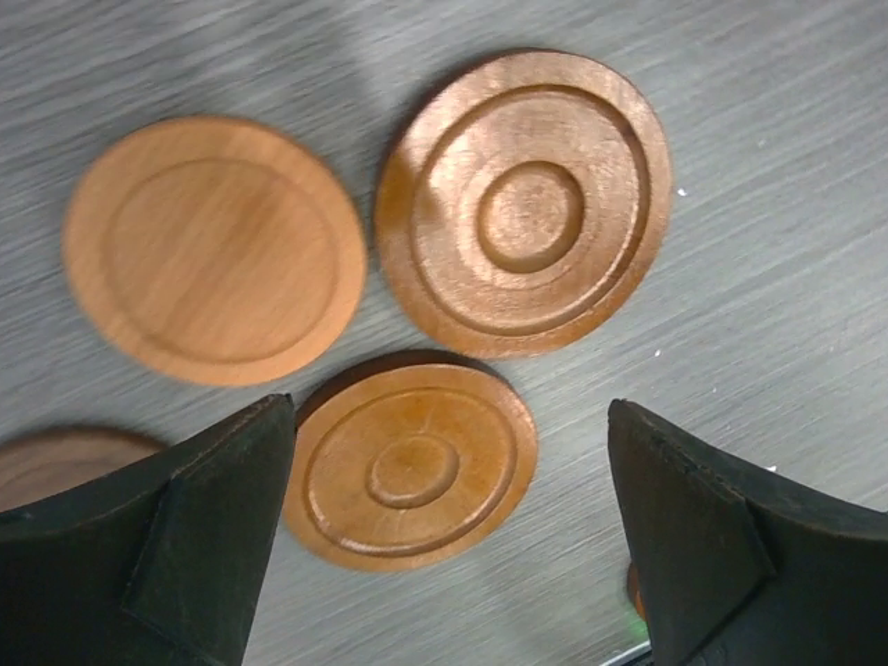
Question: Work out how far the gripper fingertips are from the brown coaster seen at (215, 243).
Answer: 0.095 m.

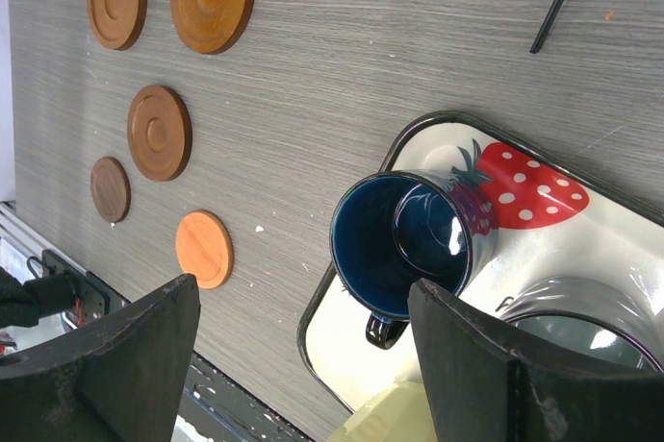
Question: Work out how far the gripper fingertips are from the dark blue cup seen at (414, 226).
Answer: 0.186 m.

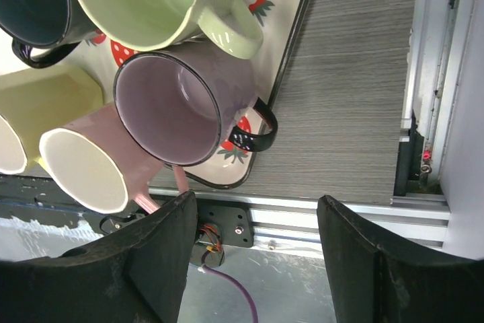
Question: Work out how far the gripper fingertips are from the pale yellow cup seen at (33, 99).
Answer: 0.231 m.

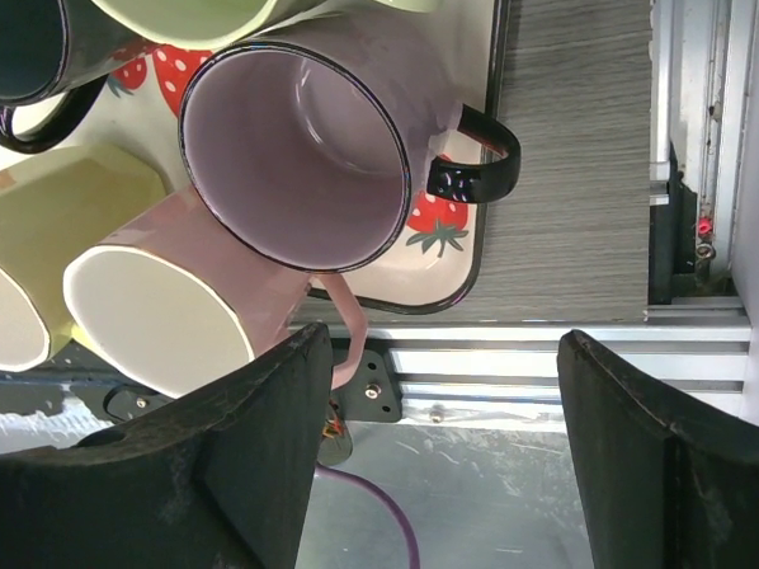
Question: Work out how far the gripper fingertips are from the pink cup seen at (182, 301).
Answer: 0.118 m.

